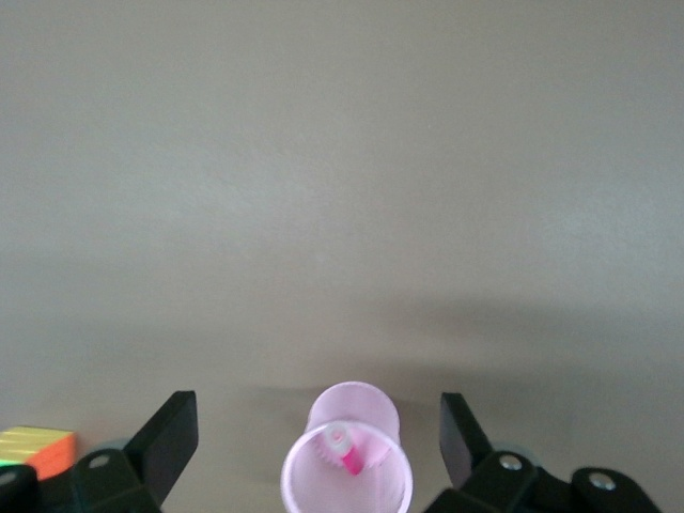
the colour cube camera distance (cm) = 36.7
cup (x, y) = x=347, y=479
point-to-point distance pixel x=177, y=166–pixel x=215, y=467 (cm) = 28.6
